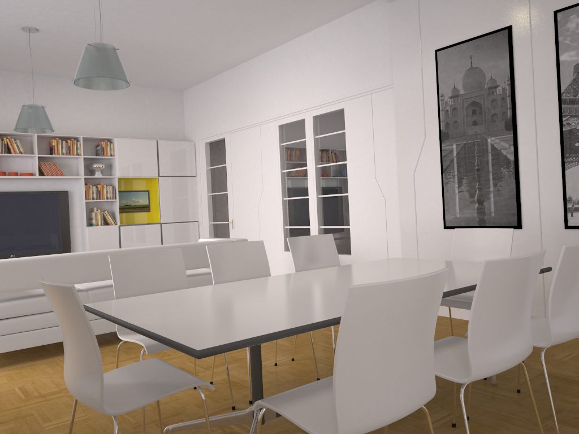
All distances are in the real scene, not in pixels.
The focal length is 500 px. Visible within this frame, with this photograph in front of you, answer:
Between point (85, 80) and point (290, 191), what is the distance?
3555mm

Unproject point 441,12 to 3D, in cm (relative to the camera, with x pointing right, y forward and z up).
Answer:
(149, 491, 191)

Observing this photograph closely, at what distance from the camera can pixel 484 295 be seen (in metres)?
1.89

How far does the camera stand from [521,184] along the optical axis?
436 cm

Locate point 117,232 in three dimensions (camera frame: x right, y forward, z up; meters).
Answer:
(-2.86, 8.36, -0.43)

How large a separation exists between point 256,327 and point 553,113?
3.45 meters

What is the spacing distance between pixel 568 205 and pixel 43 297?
14.3 ft

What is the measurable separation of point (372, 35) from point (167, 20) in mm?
2474

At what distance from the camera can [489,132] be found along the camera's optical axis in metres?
4.55

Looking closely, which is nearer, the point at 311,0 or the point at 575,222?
the point at 575,222

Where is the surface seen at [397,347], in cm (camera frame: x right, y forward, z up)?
(34, 158, -44)

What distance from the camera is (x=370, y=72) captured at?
5.88m

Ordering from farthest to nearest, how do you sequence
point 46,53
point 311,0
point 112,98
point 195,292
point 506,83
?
1. point 112,98
2. point 46,53
3. point 311,0
4. point 506,83
5. point 195,292

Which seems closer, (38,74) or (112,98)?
(38,74)

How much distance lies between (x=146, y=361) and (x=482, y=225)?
342 cm

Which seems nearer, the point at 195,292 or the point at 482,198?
the point at 195,292

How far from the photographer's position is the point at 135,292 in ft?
9.99

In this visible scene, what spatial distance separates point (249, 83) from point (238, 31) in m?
1.36

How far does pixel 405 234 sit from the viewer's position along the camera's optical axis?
5.35 meters

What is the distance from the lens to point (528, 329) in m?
2.16

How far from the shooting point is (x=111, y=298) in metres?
4.49

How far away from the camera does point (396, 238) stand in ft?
18.6

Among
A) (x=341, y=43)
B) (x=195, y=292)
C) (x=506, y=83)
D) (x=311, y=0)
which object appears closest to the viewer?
(x=195, y=292)
